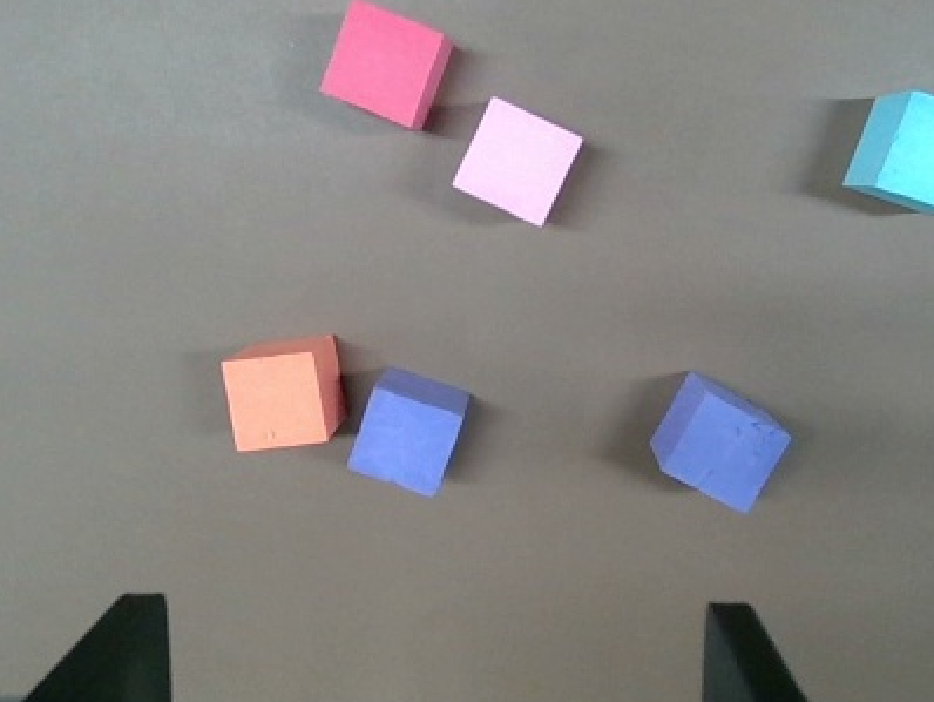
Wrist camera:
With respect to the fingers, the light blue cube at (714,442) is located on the right.
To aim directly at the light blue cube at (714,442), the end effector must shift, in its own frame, down.
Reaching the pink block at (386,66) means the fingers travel 5.6 cm left, 17.1 cm up and 39.5 cm forward.
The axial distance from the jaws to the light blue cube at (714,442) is 40.5 cm.
